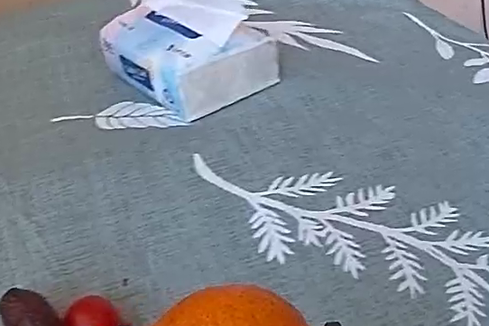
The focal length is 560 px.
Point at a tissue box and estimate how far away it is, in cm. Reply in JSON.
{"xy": [151, 51], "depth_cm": 40.3}
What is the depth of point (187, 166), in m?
0.358
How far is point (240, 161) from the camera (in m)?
0.360
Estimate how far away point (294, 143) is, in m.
0.371
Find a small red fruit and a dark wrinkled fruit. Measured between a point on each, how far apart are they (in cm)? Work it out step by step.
Small red fruit: pixel (90, 320), depth ≈ 24.4 cm
Dark wrinkled fruit: pixel (25, 312), depth ≈ 23.4 cm
Offset in the image plane ≈ 2.8 cm
Depth offset = 24.4 − 23.4 = 1.0 cm
Total distance = √(offset in the image plane² + depth offset²) = √(2.8² + 1.0²) = 3.0 cm
